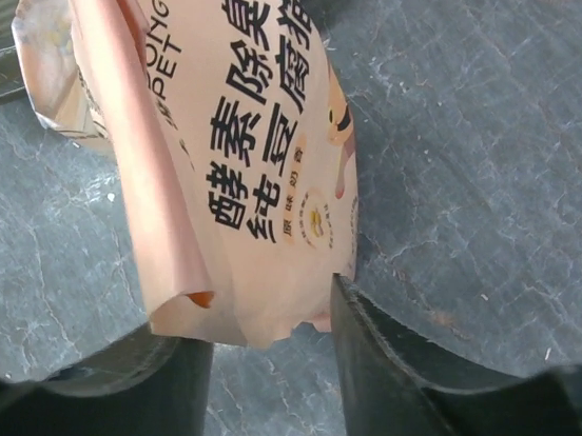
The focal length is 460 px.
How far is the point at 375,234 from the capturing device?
37.4cm

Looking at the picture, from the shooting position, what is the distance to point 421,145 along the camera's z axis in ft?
1.243

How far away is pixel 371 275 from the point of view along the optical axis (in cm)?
37.1

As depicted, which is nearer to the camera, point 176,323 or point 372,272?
point 176,323

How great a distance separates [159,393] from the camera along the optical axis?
0.077 metres

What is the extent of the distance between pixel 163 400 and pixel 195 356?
2.8cm

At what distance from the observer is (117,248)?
384 millimetres

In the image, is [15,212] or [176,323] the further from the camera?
[15,212]

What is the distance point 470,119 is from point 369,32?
0.112 meters

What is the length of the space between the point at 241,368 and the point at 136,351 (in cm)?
30.1

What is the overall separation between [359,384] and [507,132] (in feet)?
1.107

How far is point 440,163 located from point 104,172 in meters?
0.284

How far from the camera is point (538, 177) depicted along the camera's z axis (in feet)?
1.220

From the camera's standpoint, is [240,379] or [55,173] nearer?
[240,379]

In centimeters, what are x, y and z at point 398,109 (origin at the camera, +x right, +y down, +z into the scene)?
(8.9, -9.0, 38.3)

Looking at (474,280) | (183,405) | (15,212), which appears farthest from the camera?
(15,212)

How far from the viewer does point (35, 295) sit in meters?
0.384

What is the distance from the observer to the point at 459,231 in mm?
371

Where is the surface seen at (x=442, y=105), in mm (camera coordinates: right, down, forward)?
(125, -93, 381)

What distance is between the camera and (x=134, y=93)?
0.341ft

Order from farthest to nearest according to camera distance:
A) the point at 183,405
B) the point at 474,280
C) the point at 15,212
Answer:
1. the point at 15,212
2. the point at 474,280
3. the point at 183,405

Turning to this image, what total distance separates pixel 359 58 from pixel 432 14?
2.84 inches

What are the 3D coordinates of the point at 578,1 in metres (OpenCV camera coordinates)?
(0.237, -0.179, 0.384)
